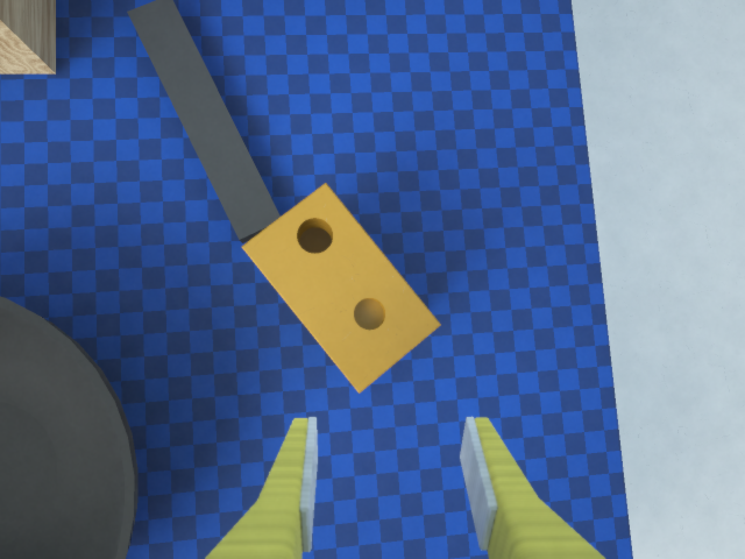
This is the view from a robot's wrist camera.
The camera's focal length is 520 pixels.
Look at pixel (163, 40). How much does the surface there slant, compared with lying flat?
0°.

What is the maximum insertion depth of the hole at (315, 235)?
15 mm.

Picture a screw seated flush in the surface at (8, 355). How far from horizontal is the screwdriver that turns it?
54°.

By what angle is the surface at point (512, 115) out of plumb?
90°.

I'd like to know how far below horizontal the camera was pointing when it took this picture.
82°.

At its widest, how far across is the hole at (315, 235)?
12 mm.

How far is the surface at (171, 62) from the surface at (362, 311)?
137 mm.

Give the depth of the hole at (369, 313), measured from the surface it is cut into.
5 mm.

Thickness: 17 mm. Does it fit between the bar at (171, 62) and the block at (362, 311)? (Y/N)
N.

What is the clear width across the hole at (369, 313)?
10 mm.

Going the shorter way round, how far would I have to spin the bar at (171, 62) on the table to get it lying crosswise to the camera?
63°.

